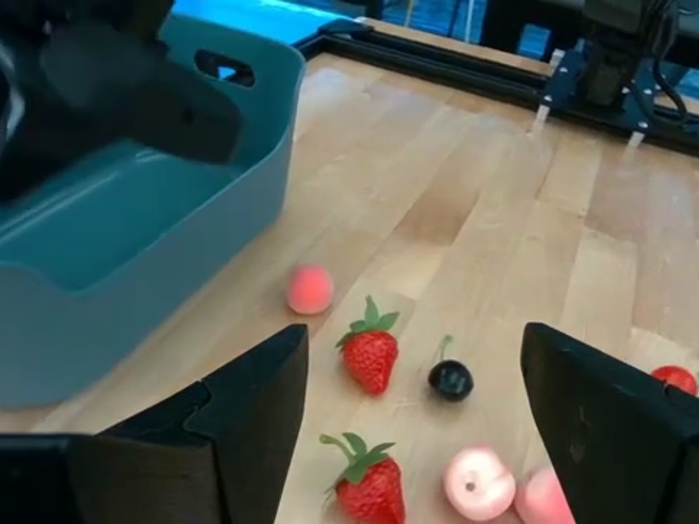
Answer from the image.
- Q: fingertip offset to the dark cherry in gripper frame? Answer in cm. Roughly is fine.
= right 3, down 9, forward 13
- Which direction, left or right, aligns the end effector with the strawberry?
= left
- Does the end effector need a leftward or rightward shift to align with the pink ball?
= left
- How much further along its pointing direction must the tool tip go to reach the level of the strawberry? Answer in cm. Roughly is fine. Number only.
= 14
- Tell me the distance from the viewpoint to the pink ball. Answer in cm. Roughly is fine. Number only.
= 30
